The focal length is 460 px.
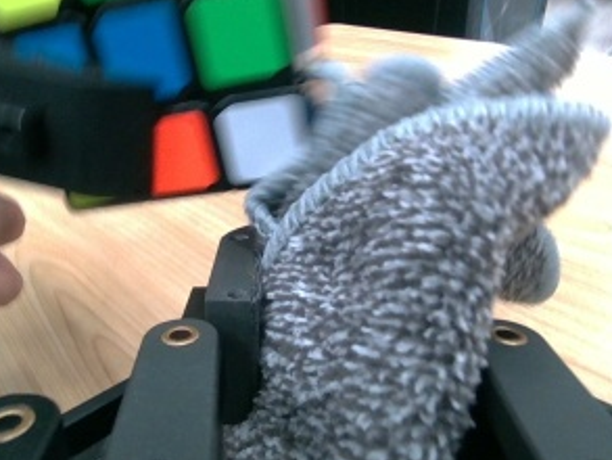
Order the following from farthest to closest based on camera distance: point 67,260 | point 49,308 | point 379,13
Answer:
point 379,13 > point 67,260 > point 49,308

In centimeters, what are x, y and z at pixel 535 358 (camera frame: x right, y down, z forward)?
(3.5, 2.0, 7.0)

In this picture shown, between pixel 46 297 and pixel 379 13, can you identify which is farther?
pixel 379 13

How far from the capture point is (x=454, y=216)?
6.6 cm

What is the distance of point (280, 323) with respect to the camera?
7.5cm

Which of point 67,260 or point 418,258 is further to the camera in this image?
point 67,260

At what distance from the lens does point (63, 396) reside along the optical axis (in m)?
0.195

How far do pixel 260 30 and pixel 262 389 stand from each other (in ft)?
0.191

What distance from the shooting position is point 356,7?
4.349 feet

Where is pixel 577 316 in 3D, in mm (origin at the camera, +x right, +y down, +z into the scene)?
(118, 38, 204)

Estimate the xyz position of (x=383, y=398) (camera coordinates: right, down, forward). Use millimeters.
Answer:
(11, 23, 63)

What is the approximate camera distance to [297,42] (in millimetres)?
75

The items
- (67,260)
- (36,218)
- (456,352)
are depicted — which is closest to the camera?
(456,352)

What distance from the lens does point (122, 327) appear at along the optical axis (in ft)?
0.734

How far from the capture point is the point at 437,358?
0.063 m

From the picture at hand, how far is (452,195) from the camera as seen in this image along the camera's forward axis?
0.220 feet

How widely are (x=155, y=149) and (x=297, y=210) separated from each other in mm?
29

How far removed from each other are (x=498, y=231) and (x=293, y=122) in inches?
1.49

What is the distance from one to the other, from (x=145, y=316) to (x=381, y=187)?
0.191 metres

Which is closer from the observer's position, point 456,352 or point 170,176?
point 456,352

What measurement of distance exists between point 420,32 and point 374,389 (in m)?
1.412

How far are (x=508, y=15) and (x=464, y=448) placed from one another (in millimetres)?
1805

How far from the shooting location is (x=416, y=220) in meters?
0.067
